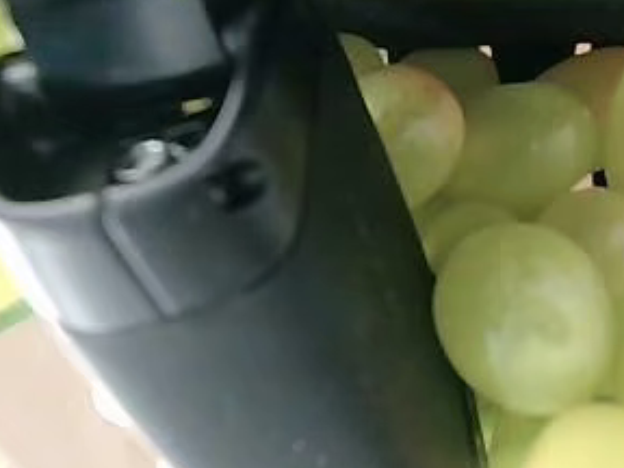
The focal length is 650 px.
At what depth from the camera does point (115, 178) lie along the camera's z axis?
0.186ft

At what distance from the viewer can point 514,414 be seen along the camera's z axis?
0.080m

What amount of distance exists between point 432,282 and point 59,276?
0.040 m

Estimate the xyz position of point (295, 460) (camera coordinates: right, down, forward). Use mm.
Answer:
(-2, 25, 73)

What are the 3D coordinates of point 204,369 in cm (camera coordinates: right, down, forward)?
(-1.0, 1.3, 6.4)

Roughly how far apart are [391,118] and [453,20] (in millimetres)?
15

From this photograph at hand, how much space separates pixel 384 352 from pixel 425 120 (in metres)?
0.033

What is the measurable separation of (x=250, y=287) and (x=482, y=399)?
41 mm

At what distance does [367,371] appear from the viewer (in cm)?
6.8

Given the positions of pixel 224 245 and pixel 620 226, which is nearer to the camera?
pixel 224 245

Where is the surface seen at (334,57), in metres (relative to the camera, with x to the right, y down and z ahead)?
(0.002, -0.017, 0.063)

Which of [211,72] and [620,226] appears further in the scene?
[620,226]

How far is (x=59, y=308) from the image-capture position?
6.2 centimetres

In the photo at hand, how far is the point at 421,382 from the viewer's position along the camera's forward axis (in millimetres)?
75

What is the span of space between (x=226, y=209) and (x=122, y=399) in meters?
0.027

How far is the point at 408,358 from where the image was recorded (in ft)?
0.237

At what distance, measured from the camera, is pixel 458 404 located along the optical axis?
0.082 m

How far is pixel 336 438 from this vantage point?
0.071 m

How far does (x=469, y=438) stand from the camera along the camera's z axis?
0.277ft

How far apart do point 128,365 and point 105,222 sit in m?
0.017
